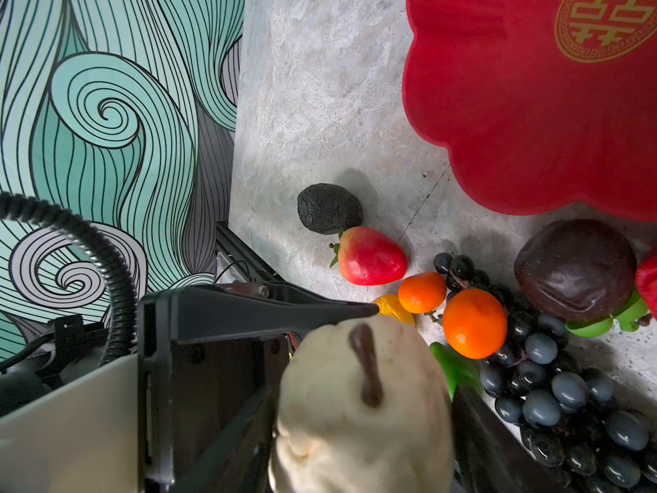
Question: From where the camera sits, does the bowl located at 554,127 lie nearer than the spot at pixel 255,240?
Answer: yes

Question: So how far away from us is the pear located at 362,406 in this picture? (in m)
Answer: 0.075m, roughly.

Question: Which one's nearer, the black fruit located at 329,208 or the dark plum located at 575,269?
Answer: Pretty sure it's the dark plum.

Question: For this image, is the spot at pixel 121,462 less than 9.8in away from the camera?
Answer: yes

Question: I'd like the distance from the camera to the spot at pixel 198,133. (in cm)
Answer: The camera is 59.7cm from the spot at pixel 198,133.

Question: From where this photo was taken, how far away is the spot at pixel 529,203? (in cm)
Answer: Roughly 16.0cm from the viewpoint.

